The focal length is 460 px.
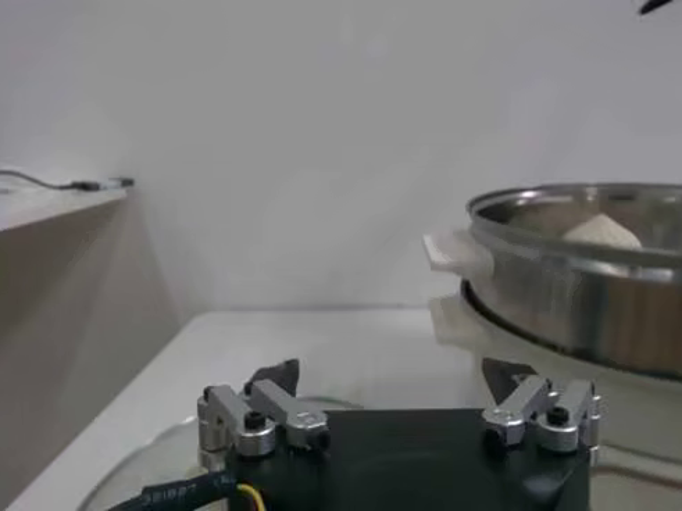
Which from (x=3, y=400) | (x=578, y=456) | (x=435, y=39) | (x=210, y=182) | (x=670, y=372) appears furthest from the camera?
(x=3, y=400)

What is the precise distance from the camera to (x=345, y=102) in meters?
0.657

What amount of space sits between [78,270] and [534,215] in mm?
690

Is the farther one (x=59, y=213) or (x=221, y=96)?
(x=221, y=96)

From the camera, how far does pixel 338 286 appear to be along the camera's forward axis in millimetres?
734

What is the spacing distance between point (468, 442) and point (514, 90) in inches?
23.47

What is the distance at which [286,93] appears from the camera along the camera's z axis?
0.662 metres

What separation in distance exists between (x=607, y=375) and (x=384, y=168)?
0.475 metres

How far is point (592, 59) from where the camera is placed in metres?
0.606

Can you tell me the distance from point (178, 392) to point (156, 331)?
0.275 metres

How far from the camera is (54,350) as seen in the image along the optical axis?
0.791 meters

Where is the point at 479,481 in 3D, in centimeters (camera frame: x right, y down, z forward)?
(4.1, 6.6, 13.1)

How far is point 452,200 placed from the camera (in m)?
0.681

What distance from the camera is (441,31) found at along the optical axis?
620 mm

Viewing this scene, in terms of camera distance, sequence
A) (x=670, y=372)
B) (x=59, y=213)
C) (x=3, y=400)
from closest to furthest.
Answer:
(x=670, y=372)
(x=59, y=213)
(x=3, y=400)

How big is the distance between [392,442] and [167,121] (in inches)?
25.72

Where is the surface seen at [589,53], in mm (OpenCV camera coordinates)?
(342, -277, 605)

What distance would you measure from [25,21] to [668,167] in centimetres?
94.4

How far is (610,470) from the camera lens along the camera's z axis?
0.271m

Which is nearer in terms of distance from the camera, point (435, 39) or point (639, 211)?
point (639, 211)

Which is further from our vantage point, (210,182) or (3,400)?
(3,400)

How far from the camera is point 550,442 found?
146mm

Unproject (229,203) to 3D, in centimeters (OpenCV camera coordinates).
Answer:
(-16.9, -8.0, 71.2)
